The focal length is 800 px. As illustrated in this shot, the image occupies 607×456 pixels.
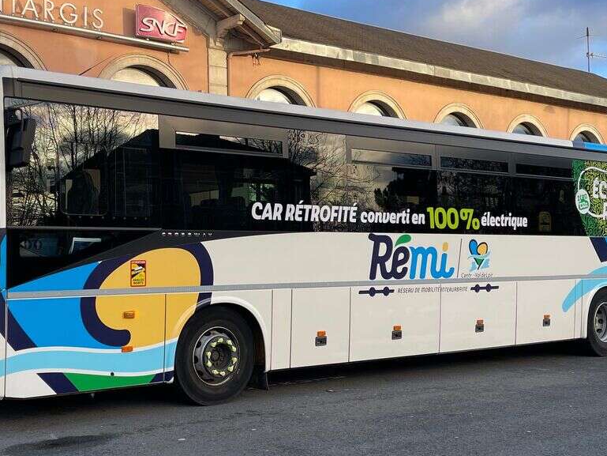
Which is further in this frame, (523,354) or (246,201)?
(523,354)

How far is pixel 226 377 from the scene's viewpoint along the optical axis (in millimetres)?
8400

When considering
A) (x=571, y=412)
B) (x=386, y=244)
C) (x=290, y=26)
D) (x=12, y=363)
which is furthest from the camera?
(x=290, y=26)

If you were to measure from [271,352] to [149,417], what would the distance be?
1659 millimetres

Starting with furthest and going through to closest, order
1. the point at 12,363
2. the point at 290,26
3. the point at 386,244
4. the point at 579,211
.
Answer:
the point at 290,26 > the point at 579,211 > the point at 386,244 > the point at 12,363

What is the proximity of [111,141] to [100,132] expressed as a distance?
137mm

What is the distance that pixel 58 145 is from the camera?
23.5 ft

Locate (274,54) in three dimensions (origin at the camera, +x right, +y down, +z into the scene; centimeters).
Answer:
(-69, -403, 1874)

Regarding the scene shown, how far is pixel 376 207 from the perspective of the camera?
9.75m

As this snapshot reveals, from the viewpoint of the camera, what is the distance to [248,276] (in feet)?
28.0

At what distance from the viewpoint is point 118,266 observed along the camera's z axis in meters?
7.55

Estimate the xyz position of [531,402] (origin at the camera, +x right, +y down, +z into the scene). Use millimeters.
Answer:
(2361, 1820, 8662)

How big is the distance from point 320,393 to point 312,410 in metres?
1.01

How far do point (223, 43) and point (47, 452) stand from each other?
1277 centimetres

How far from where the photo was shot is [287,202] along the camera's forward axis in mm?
8885

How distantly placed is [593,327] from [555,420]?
5170mm

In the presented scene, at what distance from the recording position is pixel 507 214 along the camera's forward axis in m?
11.1

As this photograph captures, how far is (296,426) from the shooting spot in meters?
7.34

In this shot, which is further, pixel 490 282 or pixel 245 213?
pixel 490 282

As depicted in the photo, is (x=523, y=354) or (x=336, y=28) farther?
(x=336, y=28)

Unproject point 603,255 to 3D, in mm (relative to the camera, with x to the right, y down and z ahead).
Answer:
(4460, 413, 12535)

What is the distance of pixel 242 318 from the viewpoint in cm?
862

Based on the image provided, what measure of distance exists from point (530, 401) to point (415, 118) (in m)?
14.1
